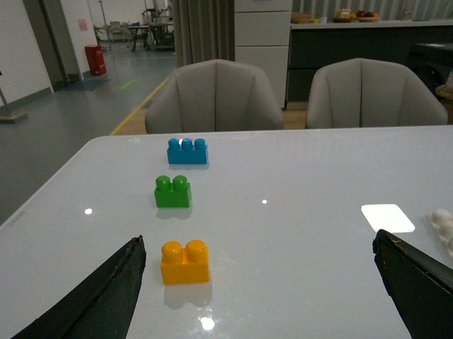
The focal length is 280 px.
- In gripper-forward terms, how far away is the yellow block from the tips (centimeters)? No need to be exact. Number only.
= 19
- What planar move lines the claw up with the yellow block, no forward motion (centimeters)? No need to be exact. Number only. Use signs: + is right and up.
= (-6, -22)
